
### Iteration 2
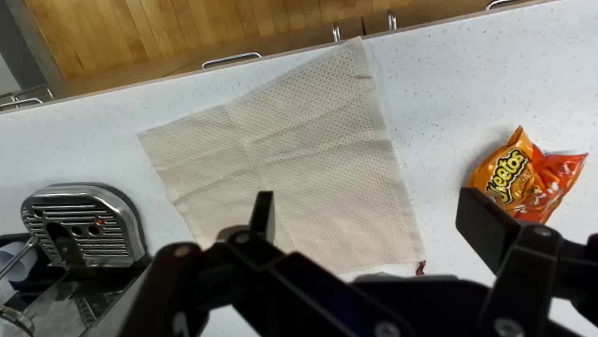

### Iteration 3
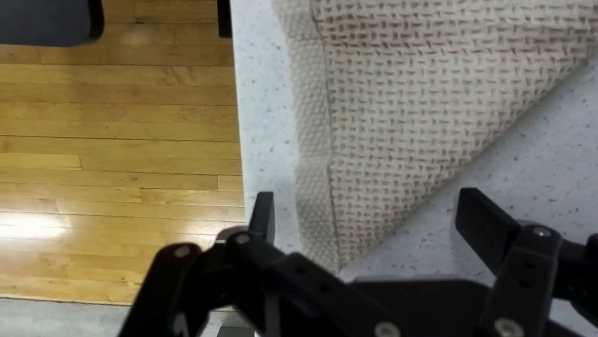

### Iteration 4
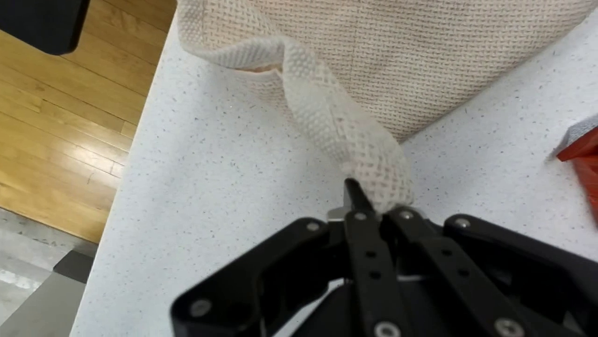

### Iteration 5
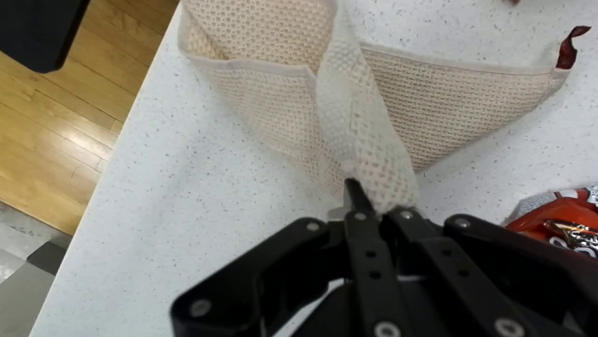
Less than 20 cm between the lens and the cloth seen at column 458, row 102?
No
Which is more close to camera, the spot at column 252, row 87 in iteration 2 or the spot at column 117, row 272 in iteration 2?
spot at column 252, row 87 in iteration 2
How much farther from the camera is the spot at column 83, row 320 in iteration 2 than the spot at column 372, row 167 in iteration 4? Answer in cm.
39.4
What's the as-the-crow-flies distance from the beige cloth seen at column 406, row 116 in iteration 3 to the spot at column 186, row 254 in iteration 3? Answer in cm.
10.1
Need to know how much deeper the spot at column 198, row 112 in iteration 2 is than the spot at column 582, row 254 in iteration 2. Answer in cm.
36.2
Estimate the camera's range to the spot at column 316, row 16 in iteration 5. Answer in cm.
27.0
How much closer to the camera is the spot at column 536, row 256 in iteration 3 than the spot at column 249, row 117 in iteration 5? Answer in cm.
20.6
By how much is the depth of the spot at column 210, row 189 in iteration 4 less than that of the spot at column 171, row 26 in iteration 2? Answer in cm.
92.3
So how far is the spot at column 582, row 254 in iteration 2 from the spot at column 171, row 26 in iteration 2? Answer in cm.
141.1
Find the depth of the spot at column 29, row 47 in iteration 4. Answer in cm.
112.7
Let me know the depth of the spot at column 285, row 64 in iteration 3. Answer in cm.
15.4
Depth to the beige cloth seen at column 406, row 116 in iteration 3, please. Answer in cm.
14.5
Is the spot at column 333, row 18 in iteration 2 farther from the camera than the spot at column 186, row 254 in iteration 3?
Yes
